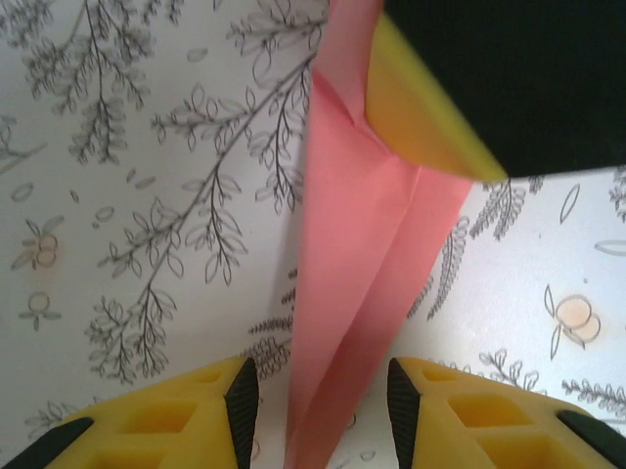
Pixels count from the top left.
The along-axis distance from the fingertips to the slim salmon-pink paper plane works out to 20 mm.
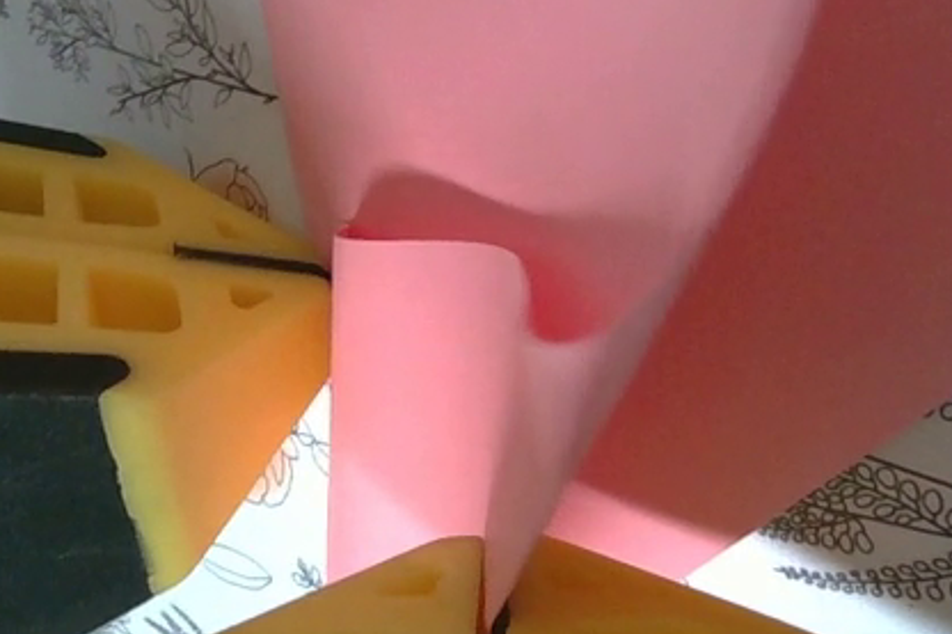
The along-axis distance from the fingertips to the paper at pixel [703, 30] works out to 18 mm.
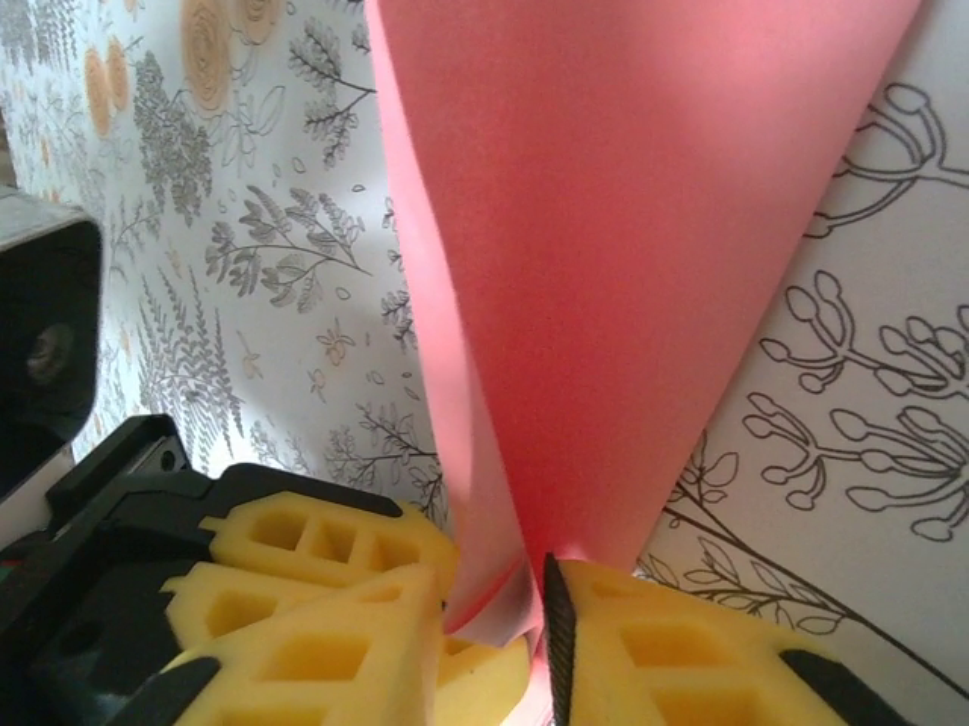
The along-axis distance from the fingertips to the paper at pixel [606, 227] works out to 8 mm.
